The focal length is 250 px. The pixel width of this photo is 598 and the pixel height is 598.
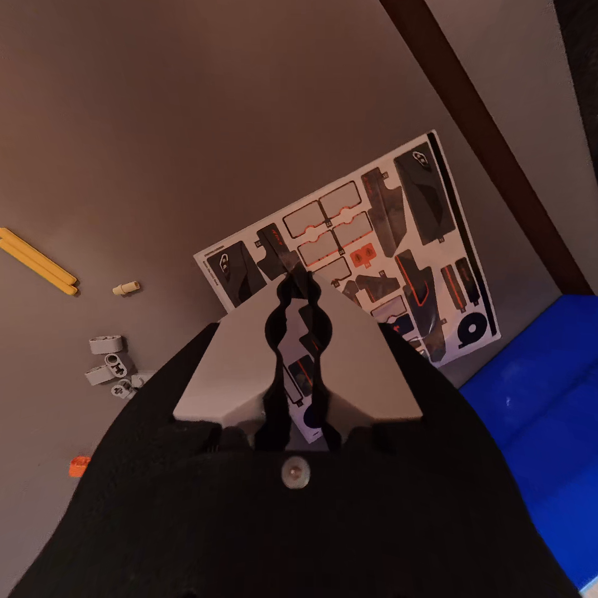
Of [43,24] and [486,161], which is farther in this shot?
[486,161]

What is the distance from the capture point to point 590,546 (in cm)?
9.6

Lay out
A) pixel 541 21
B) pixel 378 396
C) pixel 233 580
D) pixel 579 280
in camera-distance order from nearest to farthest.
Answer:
1. pixel 233 580
2. pixel 378 396
3. pixel 541 21
4. pixel 579 280

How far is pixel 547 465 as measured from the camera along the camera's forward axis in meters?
0.122

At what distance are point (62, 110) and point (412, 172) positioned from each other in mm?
188

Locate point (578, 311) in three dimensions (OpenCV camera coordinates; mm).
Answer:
(188, 8, 168)

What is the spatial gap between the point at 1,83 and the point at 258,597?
8.31 inches

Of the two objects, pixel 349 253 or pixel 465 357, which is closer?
pixel 349 253

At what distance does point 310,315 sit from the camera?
16.1 centimetres

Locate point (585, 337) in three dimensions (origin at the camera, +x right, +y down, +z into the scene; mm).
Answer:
(175, 23, 153)

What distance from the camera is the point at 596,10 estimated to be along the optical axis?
0.132 m

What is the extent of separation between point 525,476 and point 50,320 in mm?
264

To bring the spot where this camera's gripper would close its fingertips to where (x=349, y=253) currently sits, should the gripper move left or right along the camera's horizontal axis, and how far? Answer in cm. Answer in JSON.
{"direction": "right", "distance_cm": 3.1}

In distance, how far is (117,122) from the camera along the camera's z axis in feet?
0.415

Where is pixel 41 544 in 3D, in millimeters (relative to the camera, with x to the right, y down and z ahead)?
(-172, 164, 167)

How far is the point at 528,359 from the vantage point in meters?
0.168

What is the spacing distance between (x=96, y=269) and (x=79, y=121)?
2.89 inches

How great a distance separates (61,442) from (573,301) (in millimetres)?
351

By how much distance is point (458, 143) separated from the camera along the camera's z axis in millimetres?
153

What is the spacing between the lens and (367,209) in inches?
6.06

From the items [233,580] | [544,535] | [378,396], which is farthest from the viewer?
[544,535]

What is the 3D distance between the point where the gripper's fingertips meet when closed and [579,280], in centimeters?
21.2

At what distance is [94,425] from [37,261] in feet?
0.336

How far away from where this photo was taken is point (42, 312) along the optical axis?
13.9 cm

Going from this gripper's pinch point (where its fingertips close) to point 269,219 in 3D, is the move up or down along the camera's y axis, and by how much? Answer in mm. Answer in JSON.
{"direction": "up", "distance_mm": 32}

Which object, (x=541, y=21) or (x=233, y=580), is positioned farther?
(x=541, y=21)

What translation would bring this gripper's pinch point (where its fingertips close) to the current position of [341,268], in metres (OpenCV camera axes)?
(0.026, -0.004, 0.006)
